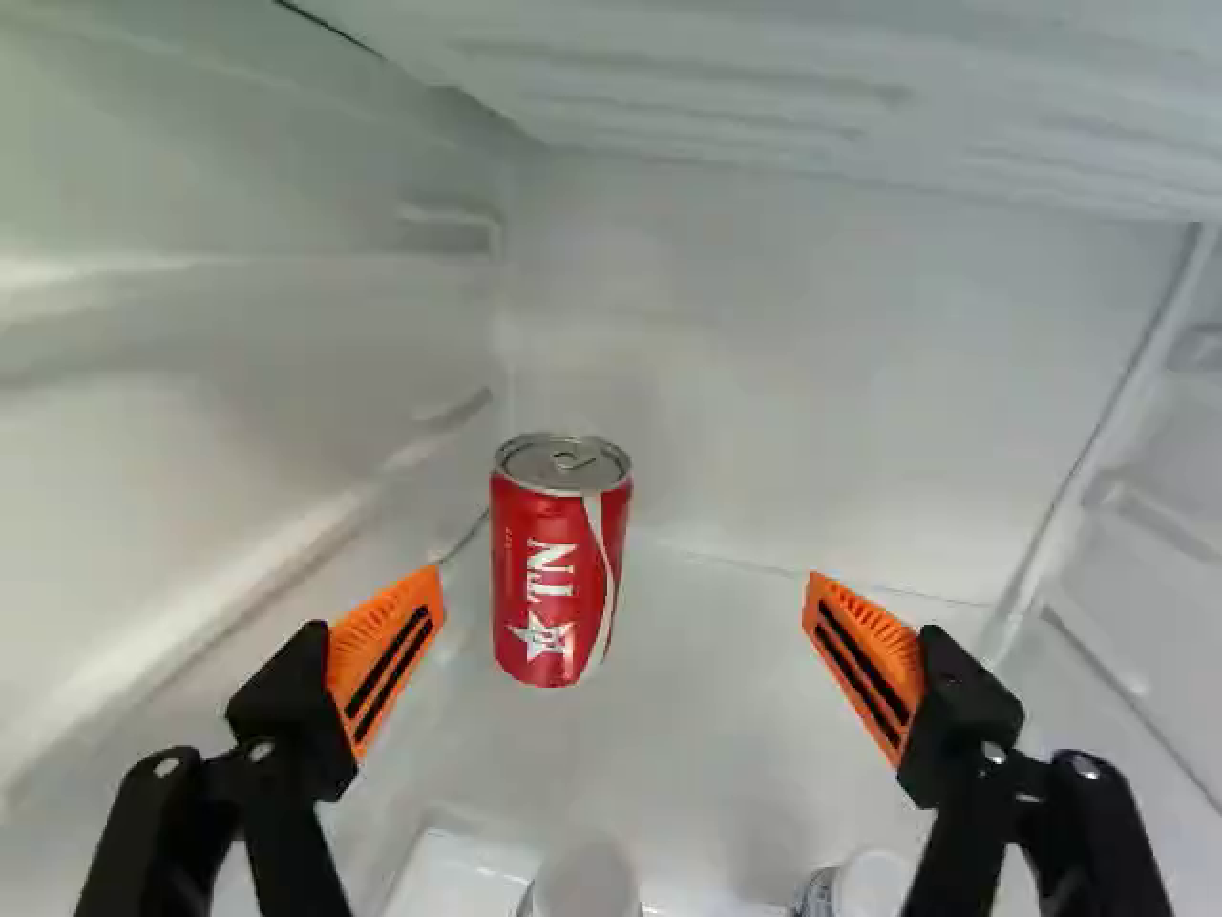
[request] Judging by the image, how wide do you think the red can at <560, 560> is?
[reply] ~52mm
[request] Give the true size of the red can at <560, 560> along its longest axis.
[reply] ~111mm
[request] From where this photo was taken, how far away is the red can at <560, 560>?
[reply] ~171mm
